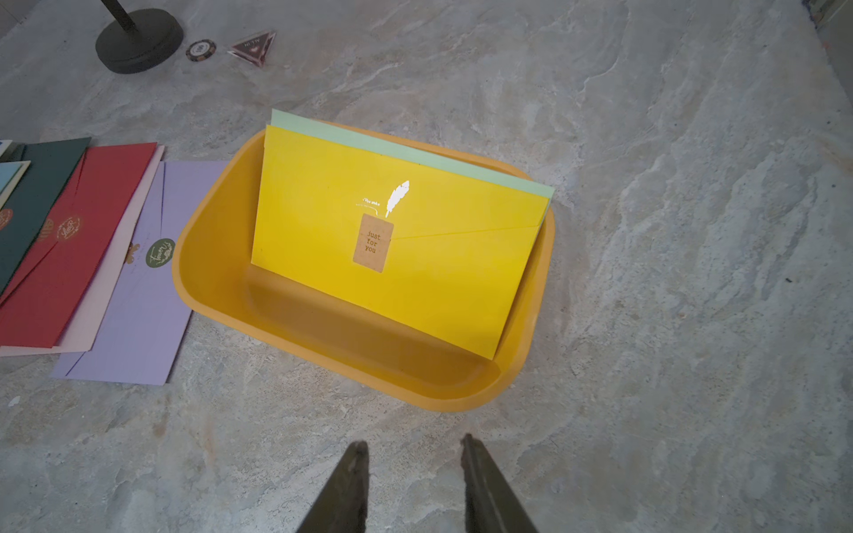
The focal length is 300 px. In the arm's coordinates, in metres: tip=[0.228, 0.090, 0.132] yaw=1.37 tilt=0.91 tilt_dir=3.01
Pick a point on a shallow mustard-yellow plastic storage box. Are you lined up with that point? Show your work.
Shallow mustard-yellow plastic storage box: at (184, 258)
Spot straight below the gripper: (430, 442)
Offset right in the image ≈ -0.155 m
Offset up in the image ≈ 0.099 m
Image right, in the arm's axes = (cos(yaw), sin(yaw)) = (cos(1.37), sin(1.37)) = (0.199, 0.980)
Image up, in the arm's axes = (-sin(yaw), cos(yaw)) = (-0.980, 0.199)
Move = offset right × image right + offset up × image up = -0.155 × (0.199, 0.980) + 0.099 × (-0.980, 0.199) = (-0.128, -0.132) m
Goal = tip + move = (0.228, 0.090) + (-0.128, -0.132) = (0.100, -0.042) m
Distance to move = √((-0.128)² + (-0.132)²) = 0.184 m
Lined up (within 0.02 m)? 0.184 ≥ 0.02, so no
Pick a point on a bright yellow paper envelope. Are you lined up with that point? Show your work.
Bright yellow paper envelope: at (438, 276)
Spot straight below the gripper: (430, 442)
Offset right in the image ≈ 0.008 m
Offset up in the image ≈ 0.099 m
Image right, in the arm's axes = (cos(yaw), sin(yaw)) = (cos(1.37), sin(1.37)) = (0.199, 0.980)
Image up, in the arm's axes = (-sin(yaw), cos(yaw)) = (-0.980, 0.199)
Move = offset right × image right + offset up × image up = 0.008 × (0.199, 0.980) + 0.099 × (-0.980, 0.199) = (-0.095, 0.028) m
Goal = tip + move = (0.228, 0.090) + (-0.095, 0.028) = (0.133, 0.118) m
Distance to move = √((-0.095)² + 0.028²) = 0.099 m
Lined up (within 0.02 m)? 0.099 ≥ 0.02, so no
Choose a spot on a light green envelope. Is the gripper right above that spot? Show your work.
Light green envelope: at (415, 155)
Spot straight below the gripper: (430, 442)
Offset right in the image ≈ -0.005 m
Offset up in the image ≈ 0.160 m
Image right, in the arm's axes = (cos(yaw), sin(yaw)) = (cos(1.37), sin(1.37)) = (0.199, 0.980)
Image up, in the arm's axes = (-sin(yaw), cos(yaw)) = (-0.980, 0.199)
Move = offset right × image right + offset up × image up = -0.005 × (0.199, 0.980) + 0.160 × (-0.980, 0.199) = (-0.158, 0.027) m
Goal = tip + move = (0.228, 0.090) + (-0.158, 0.027) = (0.070, 0.117) m
Distance to move = √((-0.158)² + 0.027²) = 0.160 m
Lined up (within 0.02 m)? 0.160 ≥ 0.02, so no
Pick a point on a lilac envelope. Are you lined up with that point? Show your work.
Lilac envelope: at (138, 314)
Spot straight below the gripper: (430, 442)
Offset right in the image ≈ -0.257 m
Offset up in the image ≈ 0.091 m
Image right, in the arm's axes = (cos(yaw), sin(yaw)) = (cos(1.37), sin(1.37)) = (0.199, 0.980)
Image up, in the arm's axes = (-sin(yaw), cos(yaw)) = (-0.980, 0.199)
Move = offset right × image right + offset up × image up = -0.257 × (0.199, 0.980) + 0.091 × (-0.980, 0.199) = (-0.140, -0.234) m
Goal = tip + move = (0.228, 0.090) + (-0.140, -0.234) = (0.088, -0.144) m
Distance to move = √((-0.140)² + (-0.234)²) = 0.273 m
Lined up (within 0.02 m)? 0.273 ≥ 0.02, so no
